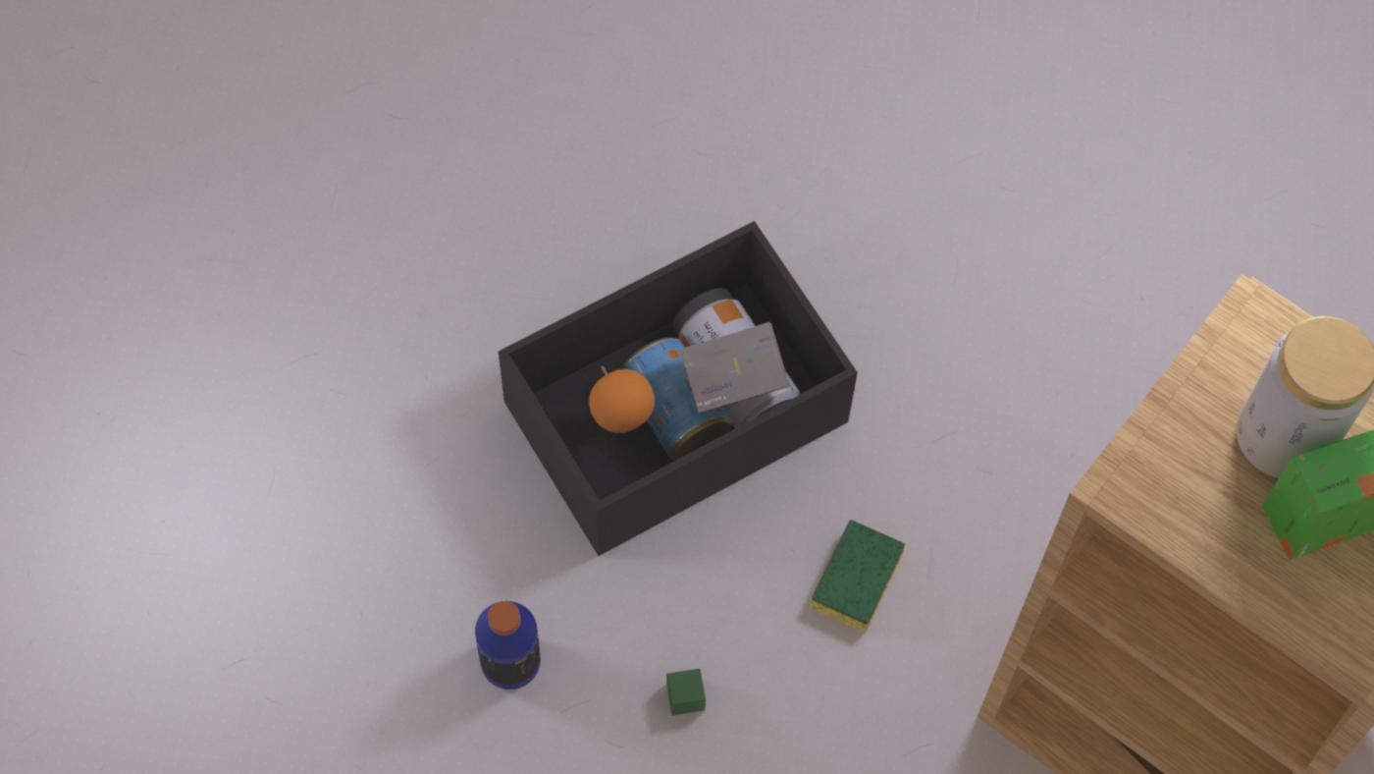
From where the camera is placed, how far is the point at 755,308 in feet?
8.45

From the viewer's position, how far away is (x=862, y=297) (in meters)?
2.59

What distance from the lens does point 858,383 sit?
254.2 centimetres

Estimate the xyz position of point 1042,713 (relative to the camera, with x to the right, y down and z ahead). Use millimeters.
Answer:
(349, 321, 2373)

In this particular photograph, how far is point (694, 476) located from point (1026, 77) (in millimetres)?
647

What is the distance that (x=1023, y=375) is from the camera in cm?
254.9

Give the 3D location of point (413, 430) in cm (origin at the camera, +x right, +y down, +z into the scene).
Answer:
(-28.4, 4.5, 250.9)

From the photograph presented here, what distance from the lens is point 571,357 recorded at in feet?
8.21

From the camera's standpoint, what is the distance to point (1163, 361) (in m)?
2.56

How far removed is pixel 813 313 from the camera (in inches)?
96.12

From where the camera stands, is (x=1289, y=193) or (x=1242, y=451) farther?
(x=1289, y=193)

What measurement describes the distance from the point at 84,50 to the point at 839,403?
3.111 feet

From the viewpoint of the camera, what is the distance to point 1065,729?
2.37 m

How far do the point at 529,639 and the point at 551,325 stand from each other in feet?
1.07

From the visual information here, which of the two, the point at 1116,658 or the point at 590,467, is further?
the point at 590,467

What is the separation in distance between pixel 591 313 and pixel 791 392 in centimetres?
21.9

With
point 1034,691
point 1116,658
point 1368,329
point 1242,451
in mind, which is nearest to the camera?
point 1242,451

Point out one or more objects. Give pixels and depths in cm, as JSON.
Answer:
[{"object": "can", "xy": [675, 400], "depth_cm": 244.6}, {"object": "bottle", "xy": [507, 644], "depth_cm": 230.0}]
